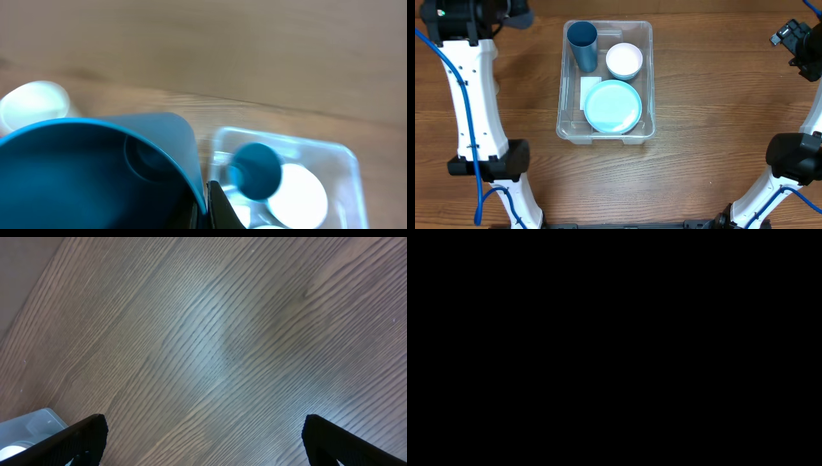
Give the up/down error between the gripper's forward axis and the container at (28, 427), measured in the wrist camera view. [mm] A rough figure will do. Answer in a sentence.

Nudge it 219 millimeters down.

Could you work out how far sideways the hand has to go to line up with the container at (28, 427)? [mm] A rough figure will do. Answer in a sentence.

It comes to 325 millimeters left.

How far ahead, along the approach direction, is the container at (28, 427) from the gripper fingers? [mm] A rough figure will do. Tell me briefly.

215 millimeters.

